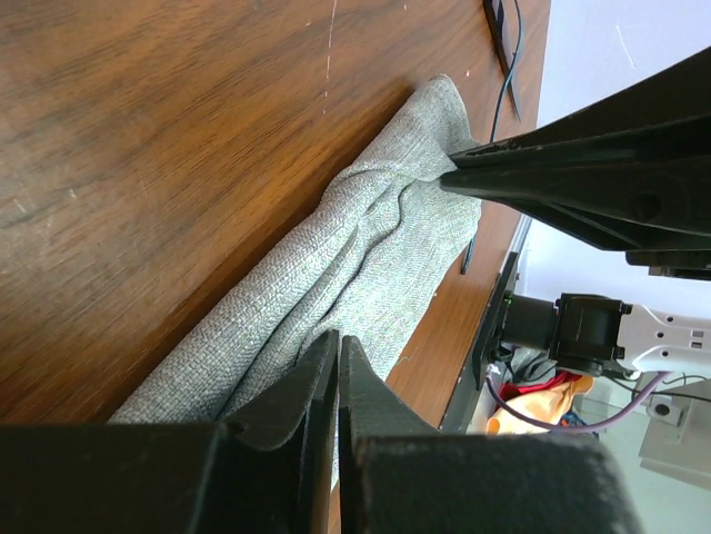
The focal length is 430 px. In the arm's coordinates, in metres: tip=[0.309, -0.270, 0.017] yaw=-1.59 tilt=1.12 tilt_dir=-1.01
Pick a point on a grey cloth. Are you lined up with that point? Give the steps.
Grey cloth: at (359, 269)
Going straight down, the gripper lands at: (310, 334)
Gap right in the picture ≈ 0.012 m
Gap up in the picture ≈ 0.022 m
Picture right, in the arm's axes = (cos(yaw), sin(yaw)) = (cos(-1.59), sin(-1.59)) = (-0.019, -1.000)
Picture up, in the arm's axes = (-sin(yaw), cos(yaw)) = (1.000, -0.019)
Move = gap right * picture right + gap up * picture up = 0.012 * (-0.019, -1.000) + 0.022 * (1.000, -0.019) = (0.022, -0.012) m
Goal = tip + move = (0.309, -0.270) + (0.022, -0.012) = (0.331, -0.282) m
Length of the move = sqrt(0.022^2 + (-0.012)^2) = 0.025 m
Lined up (within 0.02 m)? 0.025 >= 0.02, so no
